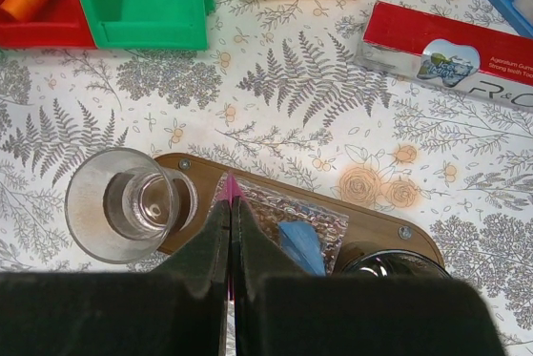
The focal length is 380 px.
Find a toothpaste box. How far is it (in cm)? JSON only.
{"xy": [493, 66], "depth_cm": 32.1}
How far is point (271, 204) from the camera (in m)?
0.280
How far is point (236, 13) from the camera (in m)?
0.407
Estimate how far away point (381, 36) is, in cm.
33.8
